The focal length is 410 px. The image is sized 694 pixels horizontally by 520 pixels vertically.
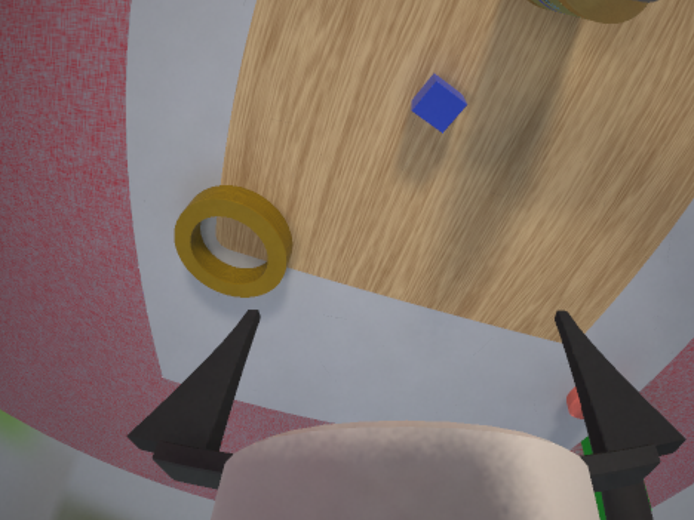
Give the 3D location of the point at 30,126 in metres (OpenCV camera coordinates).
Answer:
(-1.283, -0.516, 1.230)

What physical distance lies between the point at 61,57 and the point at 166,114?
1.272 meters

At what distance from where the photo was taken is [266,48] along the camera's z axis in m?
0.265

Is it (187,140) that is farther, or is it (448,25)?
(187,140)

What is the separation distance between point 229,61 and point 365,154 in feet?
0.425

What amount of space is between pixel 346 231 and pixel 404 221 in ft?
0.170

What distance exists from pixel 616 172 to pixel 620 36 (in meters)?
0.117

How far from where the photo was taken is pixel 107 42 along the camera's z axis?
1021 millimetres

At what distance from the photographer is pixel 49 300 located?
188.3 cm

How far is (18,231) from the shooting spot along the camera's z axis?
5.230 feet

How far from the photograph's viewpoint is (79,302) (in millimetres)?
1843

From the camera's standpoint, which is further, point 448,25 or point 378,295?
point 378,295

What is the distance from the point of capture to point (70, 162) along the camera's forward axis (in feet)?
4.315

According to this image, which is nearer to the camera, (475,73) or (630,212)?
(475,73)

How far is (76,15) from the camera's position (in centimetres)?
96.2

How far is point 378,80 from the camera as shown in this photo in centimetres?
27.1

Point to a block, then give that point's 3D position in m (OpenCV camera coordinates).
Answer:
(438, 102), at (0.058, -0.104, 0.250)

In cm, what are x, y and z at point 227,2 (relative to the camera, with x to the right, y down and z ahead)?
(-9.1, -18.3, 24.5)
